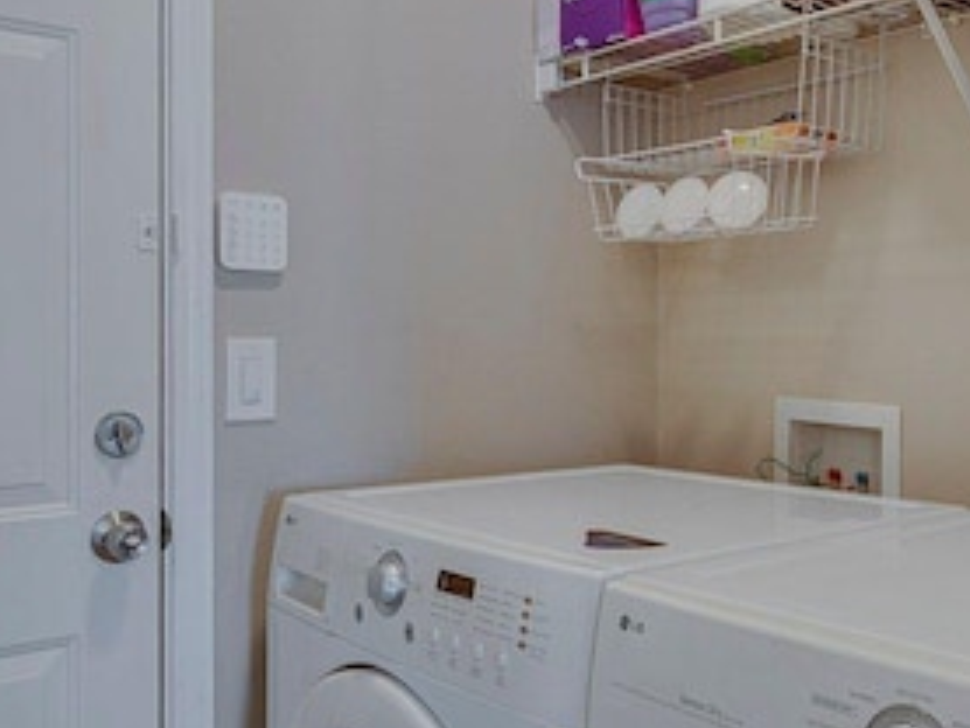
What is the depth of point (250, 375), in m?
1.657
